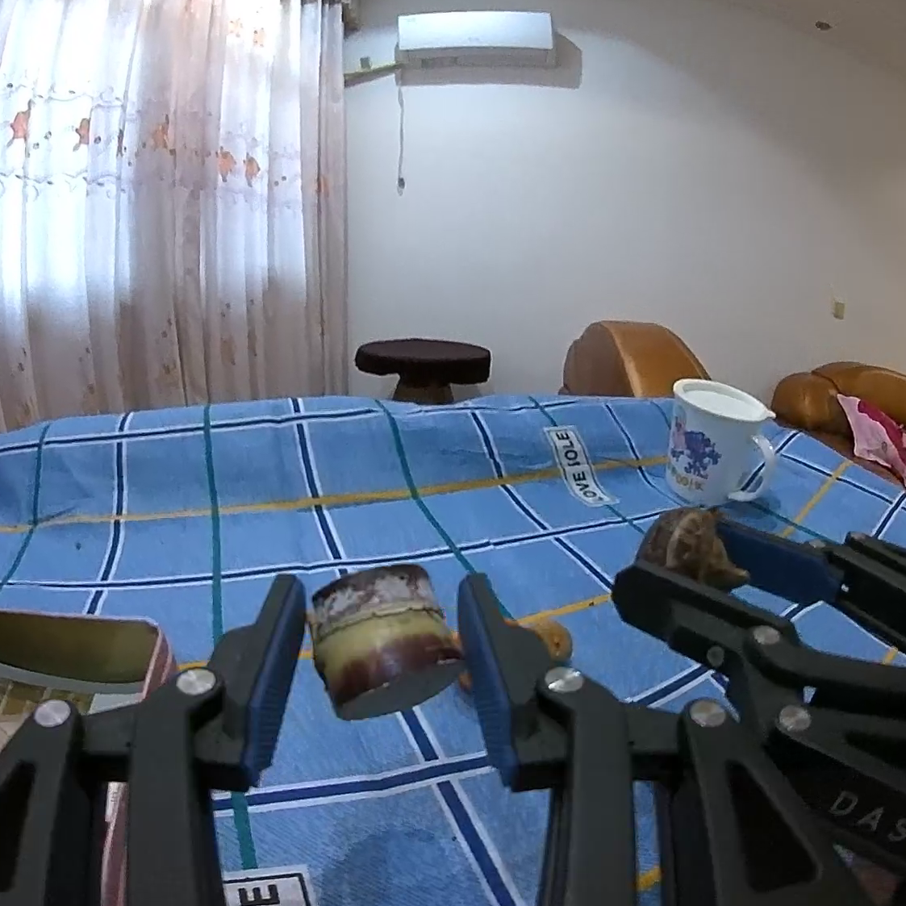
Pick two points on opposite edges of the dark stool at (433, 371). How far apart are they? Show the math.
Actual size ≈ 56.6 cm
Opposite edges: (361, 371), (490, 371)
Size in pixels = 490 − 361 = 129 px
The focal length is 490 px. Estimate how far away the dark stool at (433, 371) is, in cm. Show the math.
Distance from the camera = focal length × actual size / size in pixels = 490 × 56.6 / 129 = 215.0 cm
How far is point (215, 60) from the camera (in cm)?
117.2
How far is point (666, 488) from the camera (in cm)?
42.0
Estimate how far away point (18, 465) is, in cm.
34.5
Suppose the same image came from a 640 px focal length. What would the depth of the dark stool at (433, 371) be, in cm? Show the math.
Distance from the camera = focal length × actual size / size in pixels = 640 × 56.6 / 129 = 280.8 cm
